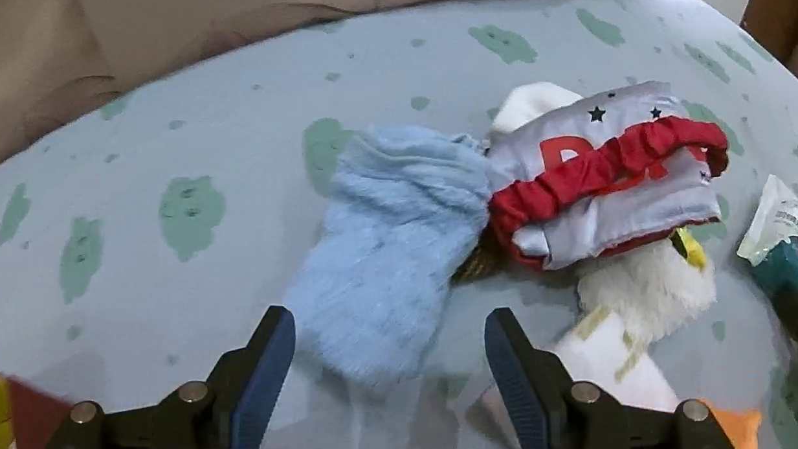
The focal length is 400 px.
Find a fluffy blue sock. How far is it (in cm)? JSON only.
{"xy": [408, 213], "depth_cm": 16.3}
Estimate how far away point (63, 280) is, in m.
0.195
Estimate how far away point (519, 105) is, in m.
0.219
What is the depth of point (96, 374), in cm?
15.8
